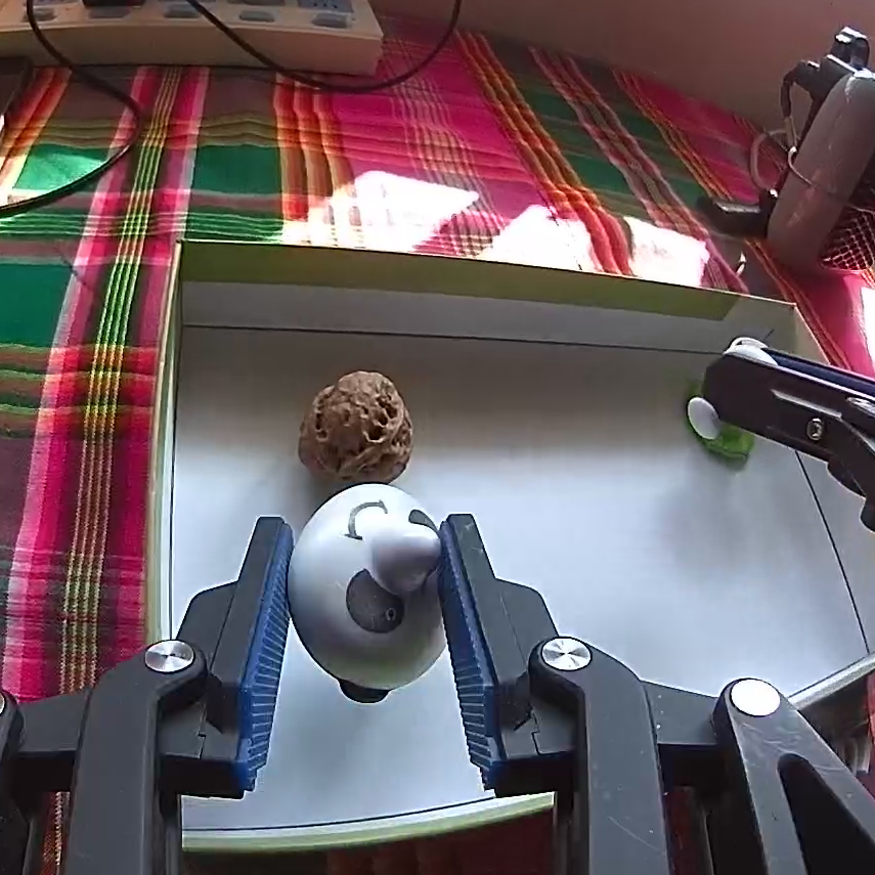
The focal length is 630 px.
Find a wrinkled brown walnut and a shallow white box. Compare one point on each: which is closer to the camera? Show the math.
Wrinkled brown walnut: pixel (355, 435), depth ≈ 15.2 cm
Shallow white box: pixel (619, 560), depth ≈ 17.2 cm
Comparison: 15.2 < 17.2
Answer: wrinkled brown walnut
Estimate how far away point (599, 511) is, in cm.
18.1
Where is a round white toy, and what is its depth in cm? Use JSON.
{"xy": [368, 601], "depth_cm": 10.8}
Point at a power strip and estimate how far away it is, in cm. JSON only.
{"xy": [159, 33], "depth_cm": 28.8}
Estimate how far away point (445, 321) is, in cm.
20.3
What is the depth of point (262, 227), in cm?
22.9
